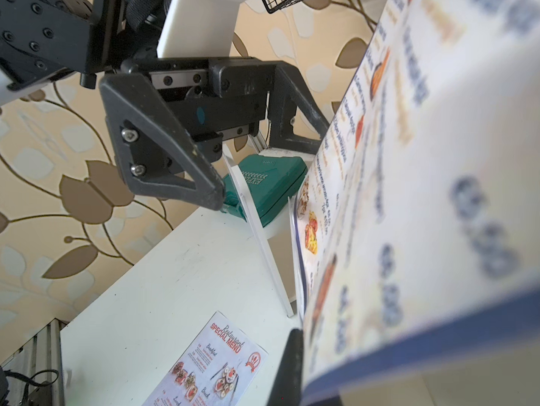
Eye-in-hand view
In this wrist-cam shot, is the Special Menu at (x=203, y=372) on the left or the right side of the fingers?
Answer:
left
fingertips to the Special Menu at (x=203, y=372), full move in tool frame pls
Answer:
left by 14.7 cm, down by 29.5 cm, forward by 16.5 cm
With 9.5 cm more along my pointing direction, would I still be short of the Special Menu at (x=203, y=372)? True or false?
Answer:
true
